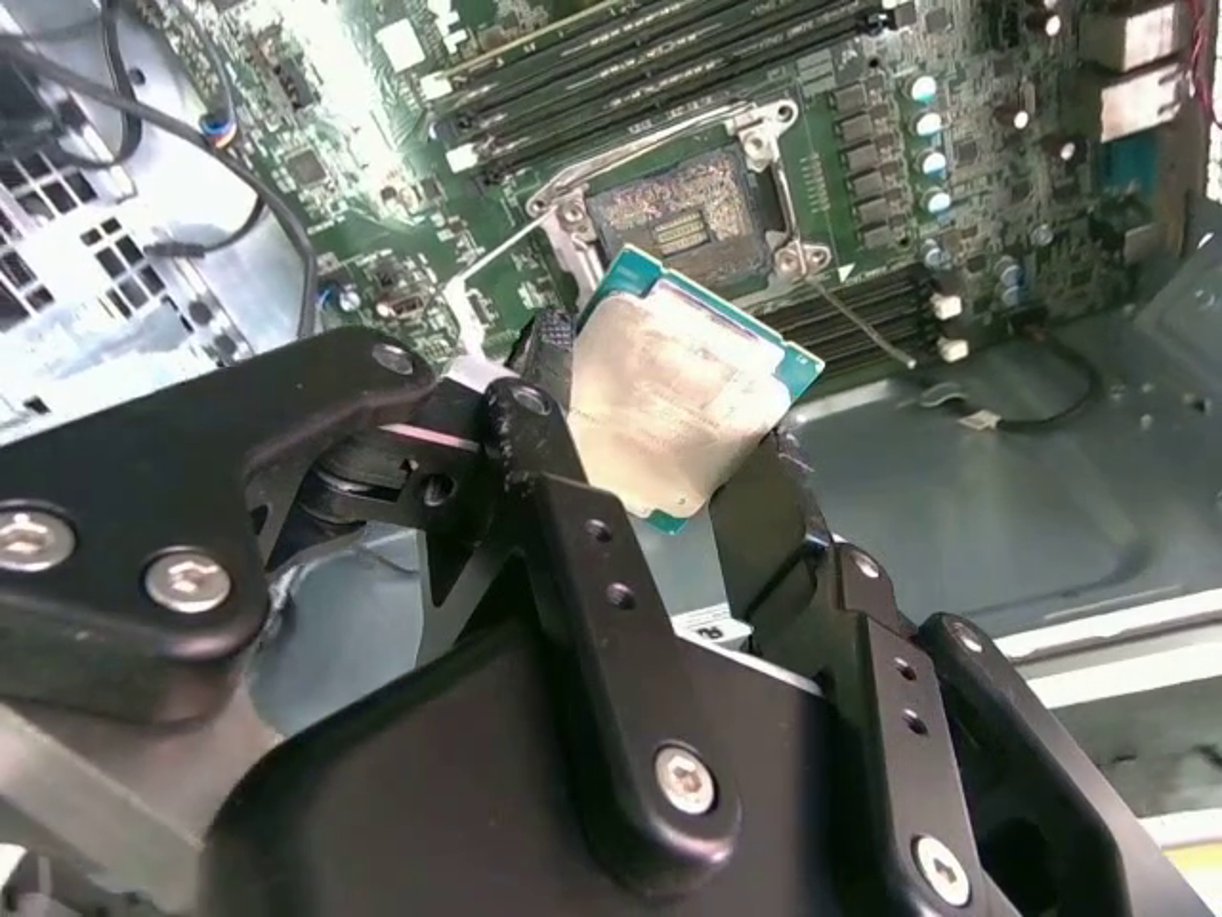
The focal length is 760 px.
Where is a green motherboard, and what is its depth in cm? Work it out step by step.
Position in the image: (867, 153)
Edge pixels: (277, 186), (1161, 186)
Apparent size = 1161 - 277 = 884 px
Actual size: about 31.7 cm
Distance from the camera = focal length * actual size / apparent size = 760 * 31.7 / 884 = 27.3 cm
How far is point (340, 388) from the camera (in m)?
0.09
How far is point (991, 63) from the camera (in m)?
0.25
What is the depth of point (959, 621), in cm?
11.4
